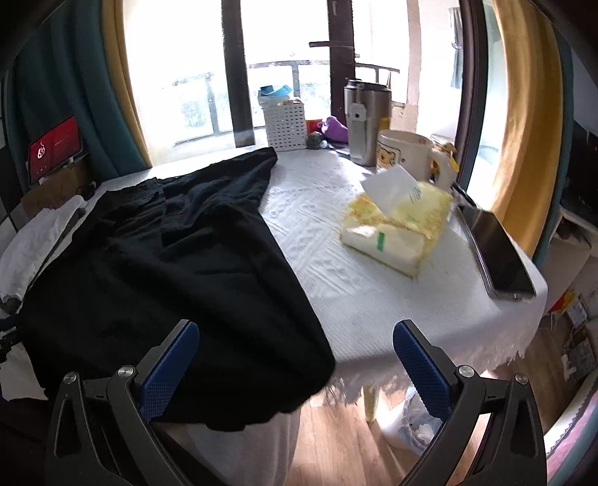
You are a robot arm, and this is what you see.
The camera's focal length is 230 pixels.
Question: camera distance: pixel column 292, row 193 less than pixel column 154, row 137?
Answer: yep

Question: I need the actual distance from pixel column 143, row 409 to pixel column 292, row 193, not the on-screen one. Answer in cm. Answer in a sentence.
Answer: The distance of pixel column 143, row 409 from pixel column 292, row 193 is about 33.4 cm.

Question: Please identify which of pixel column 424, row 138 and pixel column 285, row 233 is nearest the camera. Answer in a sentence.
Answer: From the camera's viewpoint, the closer of pixel column 424, row 138 and pixel column 285, row 233 is pixel column 285, row 233.

